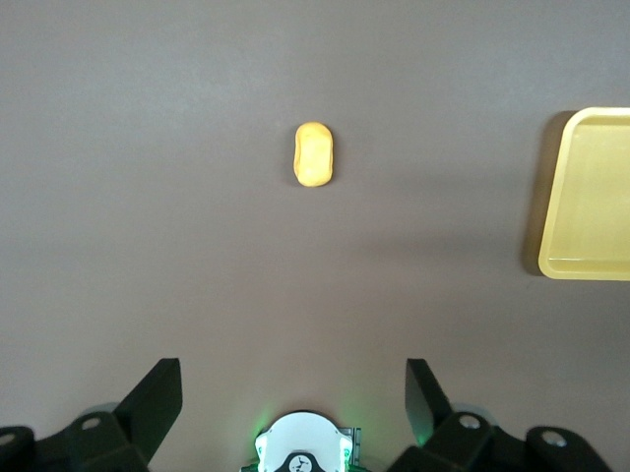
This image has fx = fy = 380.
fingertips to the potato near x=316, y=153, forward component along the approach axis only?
14.8 inches
